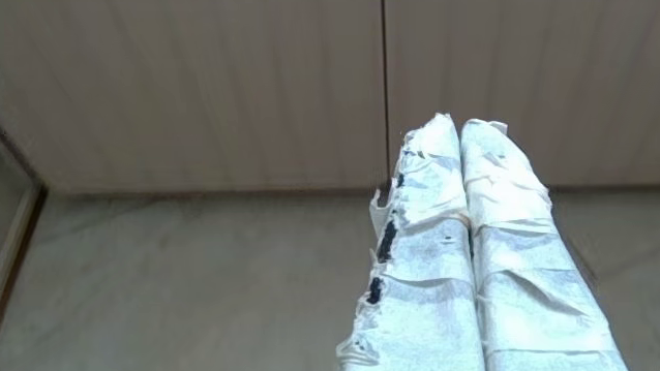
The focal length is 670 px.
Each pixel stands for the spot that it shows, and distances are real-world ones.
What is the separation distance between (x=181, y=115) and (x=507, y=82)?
0.349m

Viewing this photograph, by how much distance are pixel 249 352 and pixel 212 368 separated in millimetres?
44

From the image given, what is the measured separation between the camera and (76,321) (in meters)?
0.840

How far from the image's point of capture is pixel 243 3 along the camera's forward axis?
613 mm

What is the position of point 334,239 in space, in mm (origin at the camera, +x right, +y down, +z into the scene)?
(10, 70, 873)

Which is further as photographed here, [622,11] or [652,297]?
[652,297]

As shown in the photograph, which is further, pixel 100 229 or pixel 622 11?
pixel 100 229

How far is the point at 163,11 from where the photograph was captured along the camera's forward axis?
62.8cm

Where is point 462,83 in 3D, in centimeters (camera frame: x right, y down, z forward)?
(13.9, -10.5, 68.4)

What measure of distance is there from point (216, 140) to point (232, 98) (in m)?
0.079

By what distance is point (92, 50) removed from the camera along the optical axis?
0.675 meters

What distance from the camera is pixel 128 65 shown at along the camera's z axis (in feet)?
2.256

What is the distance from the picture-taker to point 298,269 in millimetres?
852

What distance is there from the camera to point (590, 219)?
33.61 inches

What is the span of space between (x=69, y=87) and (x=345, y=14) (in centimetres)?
30.1

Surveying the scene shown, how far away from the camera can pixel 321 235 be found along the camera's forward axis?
0.879m

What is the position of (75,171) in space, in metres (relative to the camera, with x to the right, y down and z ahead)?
(-0.302, -0.017, 0.846)

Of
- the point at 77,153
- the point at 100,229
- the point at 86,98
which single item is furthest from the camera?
the point at 100,229

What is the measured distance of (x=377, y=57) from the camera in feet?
2.165

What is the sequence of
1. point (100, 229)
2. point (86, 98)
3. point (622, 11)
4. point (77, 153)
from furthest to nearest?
point (100, 229) > point (77, 153) > point (86, 98) > point (622, 11)

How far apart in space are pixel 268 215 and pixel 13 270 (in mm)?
318

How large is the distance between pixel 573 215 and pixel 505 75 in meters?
0.281

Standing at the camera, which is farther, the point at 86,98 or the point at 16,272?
the point at 16,272
